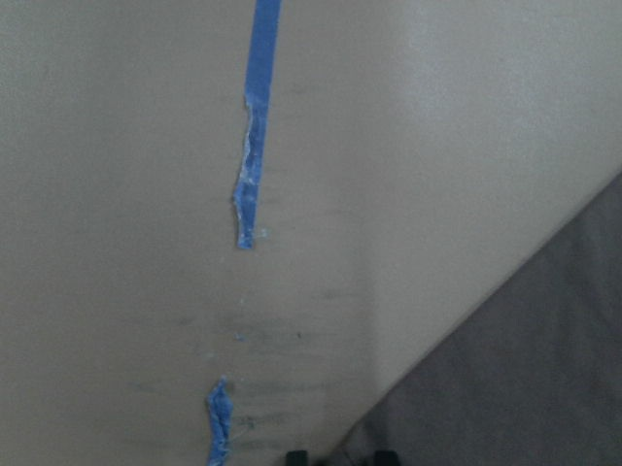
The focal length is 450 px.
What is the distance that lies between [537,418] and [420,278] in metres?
0.065

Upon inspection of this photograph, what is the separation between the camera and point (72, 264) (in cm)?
15.9

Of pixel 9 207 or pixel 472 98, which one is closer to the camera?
pixel 9 207

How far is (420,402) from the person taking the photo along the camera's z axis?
0.526 ft

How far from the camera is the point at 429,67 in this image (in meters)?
0.183

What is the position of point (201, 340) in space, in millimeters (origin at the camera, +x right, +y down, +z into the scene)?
(-38, 37, 158)

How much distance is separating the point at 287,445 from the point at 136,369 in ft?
0.189

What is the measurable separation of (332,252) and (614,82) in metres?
0.141

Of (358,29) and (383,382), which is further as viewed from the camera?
(358,29)

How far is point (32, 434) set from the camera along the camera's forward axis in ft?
0.488

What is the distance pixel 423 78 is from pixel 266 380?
0.131 meters

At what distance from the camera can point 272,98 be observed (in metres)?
0.176

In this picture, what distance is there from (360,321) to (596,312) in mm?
91

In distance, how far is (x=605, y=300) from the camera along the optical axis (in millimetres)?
172

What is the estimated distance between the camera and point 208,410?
154 millimetres

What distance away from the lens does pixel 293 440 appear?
0.508 feet

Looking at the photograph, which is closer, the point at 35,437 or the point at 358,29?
the point at 35,437

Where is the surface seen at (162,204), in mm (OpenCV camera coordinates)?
(-54, -11, 166)

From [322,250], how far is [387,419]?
0.209 ft

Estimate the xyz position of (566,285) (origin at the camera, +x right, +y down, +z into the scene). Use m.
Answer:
(0.097, 0.019, 0.172)

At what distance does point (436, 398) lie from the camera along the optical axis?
0.161m
